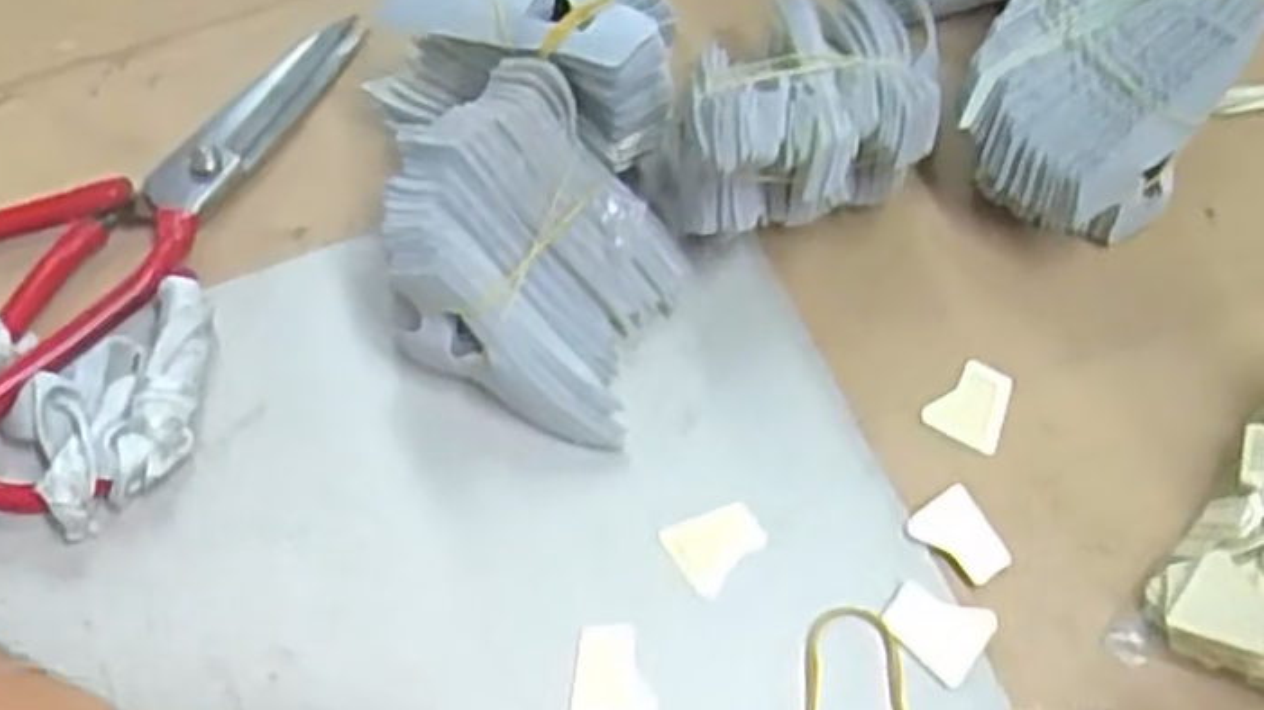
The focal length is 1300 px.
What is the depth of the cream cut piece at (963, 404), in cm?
40.8
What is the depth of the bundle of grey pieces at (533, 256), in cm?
40.4
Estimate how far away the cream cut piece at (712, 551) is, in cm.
39.0
